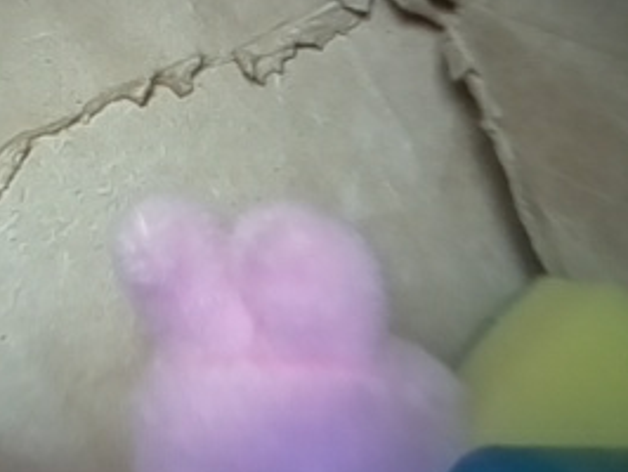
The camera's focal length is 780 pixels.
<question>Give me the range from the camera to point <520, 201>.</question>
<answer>0.134 metres</answer>
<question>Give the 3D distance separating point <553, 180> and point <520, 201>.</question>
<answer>0.007 metres</answer>
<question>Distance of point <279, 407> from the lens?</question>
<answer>0.091 metres</answer>
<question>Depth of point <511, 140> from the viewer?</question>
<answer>0.135 metres</answer>
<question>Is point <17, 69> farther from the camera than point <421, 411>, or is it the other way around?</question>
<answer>point <17, 69></answer>
